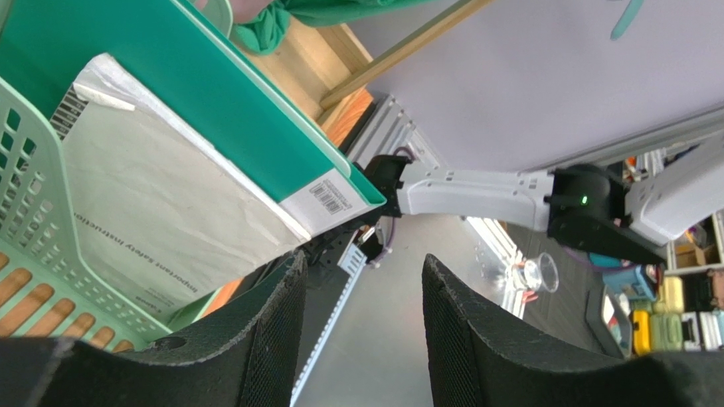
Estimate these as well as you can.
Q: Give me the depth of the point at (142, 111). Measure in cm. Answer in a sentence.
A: In camera coordinates, the point at (142, 111) has a depth of 27.1cm.
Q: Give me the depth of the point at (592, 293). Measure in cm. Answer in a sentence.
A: In camera coordinates, the point at (592, 293) has a depth of 341.0cm.
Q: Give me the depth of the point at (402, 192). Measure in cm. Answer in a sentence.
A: In camera coordinates, the point at (402, 192) has a depth of 58.2cm.
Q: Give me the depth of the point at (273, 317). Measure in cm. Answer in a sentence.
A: In camera coordinates, the point at (273, 317) has a depth of 9.7cm.
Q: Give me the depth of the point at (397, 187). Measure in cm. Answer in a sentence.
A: In camera coordinates, the point at (397, 187) has a depth of 58.7cm.
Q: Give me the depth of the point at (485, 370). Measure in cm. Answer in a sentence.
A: In camera coordinates, the point at (485, 370) has a depth of 7.1cm.
